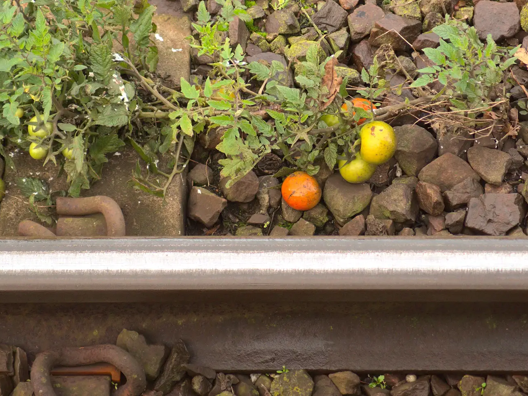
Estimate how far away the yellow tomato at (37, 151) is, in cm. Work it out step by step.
Opposite edges: (28, 148), (46, 155)
Physical size ≈ 9.6 cm
Apparent size = √((46 - 28)² + (155 - 148)²) = 19 px
Focal length ≈ 610 px
Depth = focal length · physical size / apparent size = 610 · 9.6 / 19 = 308.2 cm
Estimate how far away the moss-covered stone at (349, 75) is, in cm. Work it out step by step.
Opposite edges: (336, 66), (359, 84)
Physical size ≈ 16.1 cm
Apparent size = √((359 - 336)² + (84 - 66)²) = 29 px
Depth = focal length · physical size / apparent size = 610 · 16.1 / 29 = 338.7 cm
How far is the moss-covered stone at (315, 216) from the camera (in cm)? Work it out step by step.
Opposite edges: (304, 211), (324, 224)
Physical size ≈ 12.2 cm
Apparent size = √((324 - 304)² + (224 - 211)²) = 24 px
Depth = focal length · physical size / apparent size = 610 · 12.2 / 24 = 310.1 cm
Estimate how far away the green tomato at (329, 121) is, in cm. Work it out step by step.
Opposite edges: (320, 119), (339, 119)
Physical size ≈ 9.2 cm
Apparent size = 339 - 320 = 19 px
Depth = focal length · physical size / apparent size = 610 · 9.2 / 19 = 295.4 cm
